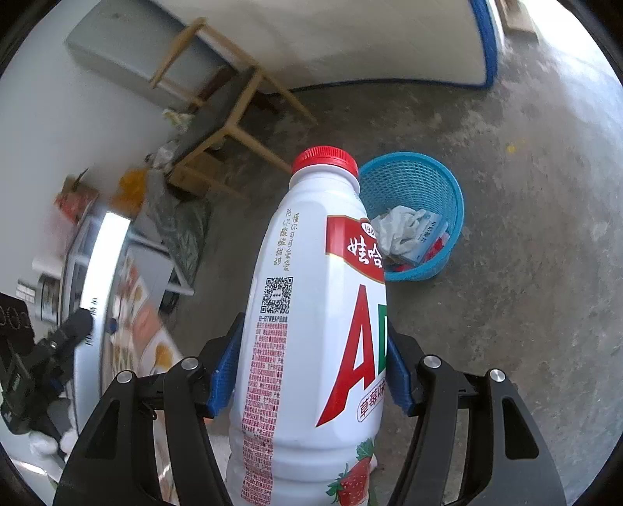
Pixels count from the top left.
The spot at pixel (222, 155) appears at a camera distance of 1.47 m.
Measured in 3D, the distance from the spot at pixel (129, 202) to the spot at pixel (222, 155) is 0.82 m.
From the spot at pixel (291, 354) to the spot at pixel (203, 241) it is 1.31 m.
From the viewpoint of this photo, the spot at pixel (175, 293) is 1.32 m away.
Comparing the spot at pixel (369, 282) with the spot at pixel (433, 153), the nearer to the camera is the spot at pixel (369, 282).
